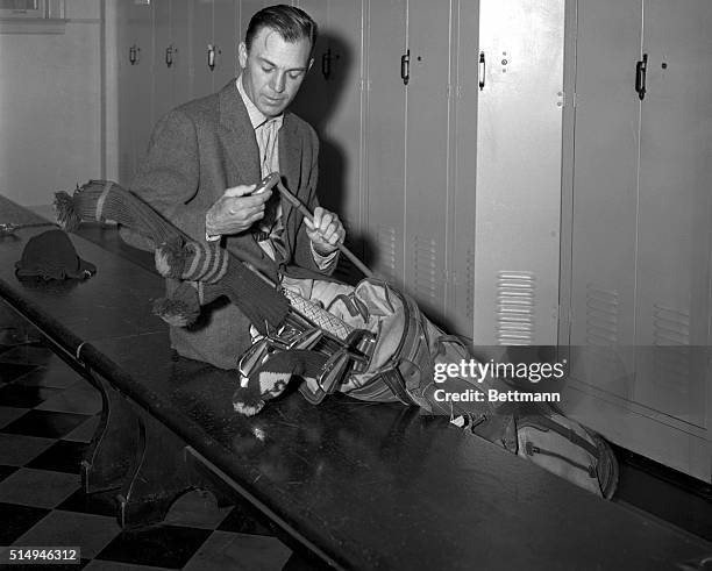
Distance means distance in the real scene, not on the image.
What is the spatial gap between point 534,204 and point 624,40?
0.74 m

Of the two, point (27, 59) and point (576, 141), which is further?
point (27, 59)

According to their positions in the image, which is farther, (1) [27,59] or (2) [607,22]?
(1) [27,59]

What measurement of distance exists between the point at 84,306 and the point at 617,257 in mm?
1948

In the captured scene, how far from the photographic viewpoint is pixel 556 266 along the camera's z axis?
4.20 m

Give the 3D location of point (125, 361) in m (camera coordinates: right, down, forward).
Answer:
(-0.63, 0.21, 2.83)

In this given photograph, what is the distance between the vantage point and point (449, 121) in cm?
447

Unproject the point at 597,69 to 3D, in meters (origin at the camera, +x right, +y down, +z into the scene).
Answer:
(0.91, -0.82, 3.92)

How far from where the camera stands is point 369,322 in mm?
2537

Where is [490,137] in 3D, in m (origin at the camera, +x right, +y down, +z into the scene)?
(0.55, -0.60, 4.24)

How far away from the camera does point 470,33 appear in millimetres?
4285

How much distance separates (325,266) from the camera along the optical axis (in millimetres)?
2820

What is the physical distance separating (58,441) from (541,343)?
1944 mm

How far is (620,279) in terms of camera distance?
3.89m

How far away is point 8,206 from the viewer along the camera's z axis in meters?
5.32

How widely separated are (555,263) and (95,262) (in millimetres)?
1873

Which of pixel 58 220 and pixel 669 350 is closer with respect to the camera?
pixel 58 220

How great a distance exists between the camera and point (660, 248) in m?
3.71

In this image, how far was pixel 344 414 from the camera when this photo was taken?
233cm

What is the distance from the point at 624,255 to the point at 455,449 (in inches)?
78.3

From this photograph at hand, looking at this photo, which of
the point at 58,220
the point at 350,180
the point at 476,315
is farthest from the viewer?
the point at 350,180

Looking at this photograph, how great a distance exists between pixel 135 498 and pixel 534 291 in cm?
193

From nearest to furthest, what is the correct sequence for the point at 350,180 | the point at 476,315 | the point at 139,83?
1. the point at 476,315
2. the point at 350,180
3. the point at 139,83
